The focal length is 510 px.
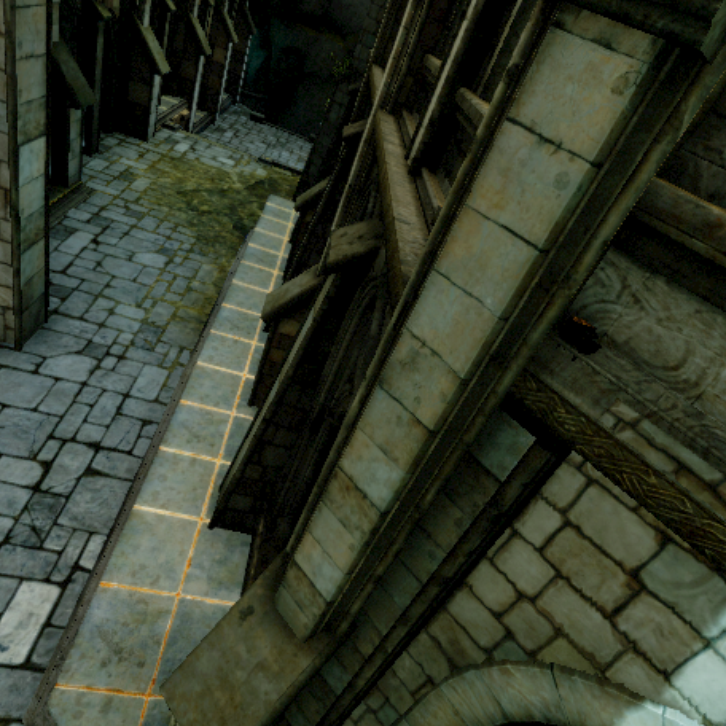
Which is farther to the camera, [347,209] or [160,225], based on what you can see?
[160,225]

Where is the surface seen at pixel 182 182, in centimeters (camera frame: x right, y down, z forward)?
(-592, -597, 1676)

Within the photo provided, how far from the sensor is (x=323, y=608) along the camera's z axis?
349cm

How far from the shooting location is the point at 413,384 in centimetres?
250

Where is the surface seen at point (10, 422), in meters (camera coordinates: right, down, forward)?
(-5.36, 0.89, 7.96)

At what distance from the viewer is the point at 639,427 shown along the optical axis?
85.3 inches

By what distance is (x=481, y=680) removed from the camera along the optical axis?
3.11 metres

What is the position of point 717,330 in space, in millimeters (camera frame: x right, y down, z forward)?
(1465, -138, 2058)

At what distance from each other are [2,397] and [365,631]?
24.4ft

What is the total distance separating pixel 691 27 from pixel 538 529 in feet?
7.16

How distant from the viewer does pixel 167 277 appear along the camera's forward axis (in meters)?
12.3

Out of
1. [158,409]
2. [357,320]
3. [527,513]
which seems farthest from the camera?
[158,409]

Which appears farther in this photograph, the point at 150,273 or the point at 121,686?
the point at 150,273

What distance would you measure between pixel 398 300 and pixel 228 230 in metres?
13.8

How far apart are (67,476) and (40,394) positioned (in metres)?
1.79

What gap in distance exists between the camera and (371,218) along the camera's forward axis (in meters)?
5.37

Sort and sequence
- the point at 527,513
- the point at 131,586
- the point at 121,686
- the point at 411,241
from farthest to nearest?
the point at 131,586, the point at 121,686, the point at 411,241, the point at 527,513

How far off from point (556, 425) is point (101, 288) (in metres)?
11.1

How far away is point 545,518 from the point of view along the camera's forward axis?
2.58 metres

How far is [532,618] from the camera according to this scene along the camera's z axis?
2778 mm

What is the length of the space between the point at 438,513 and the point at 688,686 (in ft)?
4.46

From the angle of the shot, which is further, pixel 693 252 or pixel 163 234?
pixel 163 234

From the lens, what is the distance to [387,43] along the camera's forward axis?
10288 millimetres
